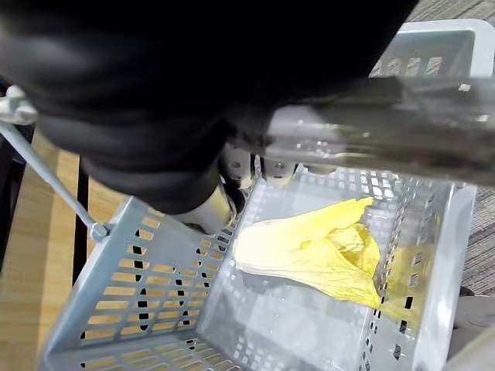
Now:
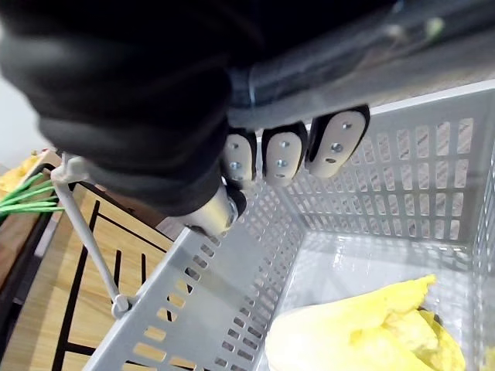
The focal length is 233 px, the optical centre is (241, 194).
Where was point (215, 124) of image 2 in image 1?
on the gripper
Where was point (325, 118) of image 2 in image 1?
on the gripper
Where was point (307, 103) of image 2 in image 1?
moved
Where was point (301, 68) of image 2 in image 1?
moved
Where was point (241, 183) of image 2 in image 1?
on the gripper
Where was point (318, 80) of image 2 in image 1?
moved
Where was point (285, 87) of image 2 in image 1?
moved
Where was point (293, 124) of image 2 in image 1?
on the gripper
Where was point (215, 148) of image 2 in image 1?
on the gripper
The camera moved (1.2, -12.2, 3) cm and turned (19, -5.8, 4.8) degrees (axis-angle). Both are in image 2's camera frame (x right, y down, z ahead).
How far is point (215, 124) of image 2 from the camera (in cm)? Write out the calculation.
In image 1: it moves with the camera, so can't triangulate
Depth: about 6.3 cm
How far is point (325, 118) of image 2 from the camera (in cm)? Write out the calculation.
In image 1: it moves with the camera, so can't triangulate
Depth: about 8.1 cm
